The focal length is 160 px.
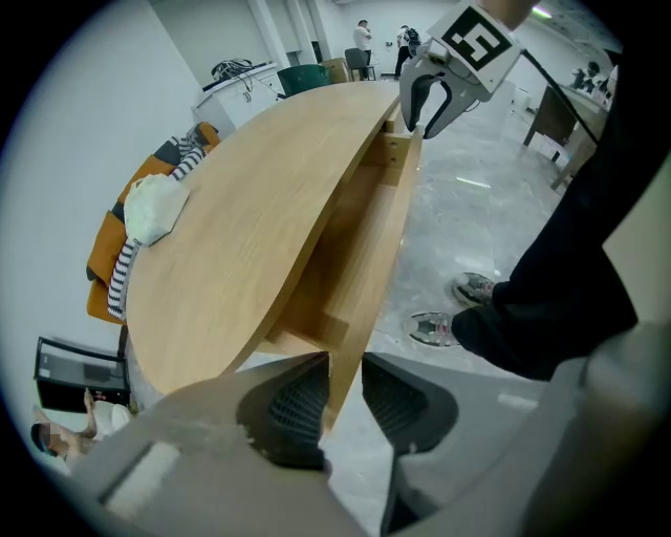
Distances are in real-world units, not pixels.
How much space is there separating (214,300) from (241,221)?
0.080m

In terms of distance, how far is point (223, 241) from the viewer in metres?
0.136

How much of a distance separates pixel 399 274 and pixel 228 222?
1.667 ft

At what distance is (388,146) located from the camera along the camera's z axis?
222 millimetres

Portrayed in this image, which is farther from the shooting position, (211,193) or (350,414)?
(350,414)

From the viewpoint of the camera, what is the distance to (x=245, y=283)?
4.34 inches

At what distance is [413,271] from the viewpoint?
20.58 inches

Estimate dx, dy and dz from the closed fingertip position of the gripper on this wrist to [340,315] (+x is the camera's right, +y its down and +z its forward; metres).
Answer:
(-0.007, -0.012, 0.051)

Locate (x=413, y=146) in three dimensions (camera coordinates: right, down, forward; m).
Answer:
(0.102, -0.178, 0.171)

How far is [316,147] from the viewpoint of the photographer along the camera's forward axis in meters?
0.165

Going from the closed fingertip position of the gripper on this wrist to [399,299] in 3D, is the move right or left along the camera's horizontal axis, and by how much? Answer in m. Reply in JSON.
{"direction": "right", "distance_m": 0.189}

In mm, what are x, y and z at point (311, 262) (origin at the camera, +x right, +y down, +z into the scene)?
(-38, -17, 213)

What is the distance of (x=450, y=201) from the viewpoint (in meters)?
0.599

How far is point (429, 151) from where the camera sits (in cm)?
76.7

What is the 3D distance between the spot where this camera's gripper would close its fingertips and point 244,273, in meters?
0.099

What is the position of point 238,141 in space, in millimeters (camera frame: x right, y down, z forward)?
(-239, -318, 270)

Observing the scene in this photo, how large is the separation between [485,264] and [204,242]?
2.533 feet

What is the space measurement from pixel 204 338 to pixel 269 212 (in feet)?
0.404

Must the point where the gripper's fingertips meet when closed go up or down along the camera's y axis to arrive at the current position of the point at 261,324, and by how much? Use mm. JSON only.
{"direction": "up", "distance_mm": 20}

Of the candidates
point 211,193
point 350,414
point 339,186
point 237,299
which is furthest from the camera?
point 350,414

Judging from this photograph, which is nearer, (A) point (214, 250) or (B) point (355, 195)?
(A) point (214, 250)

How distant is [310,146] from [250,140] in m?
0.209

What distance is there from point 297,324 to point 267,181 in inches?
6.42

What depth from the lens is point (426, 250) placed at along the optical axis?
0.543 metres

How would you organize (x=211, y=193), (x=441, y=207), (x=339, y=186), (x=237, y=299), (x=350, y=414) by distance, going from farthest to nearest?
(x=441, y=207), (x=350, y=414), (x=211, y=193), (x=339, y=186), (x=237, y=299)

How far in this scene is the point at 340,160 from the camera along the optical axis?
0.464ft

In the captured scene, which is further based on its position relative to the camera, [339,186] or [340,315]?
[340,315]
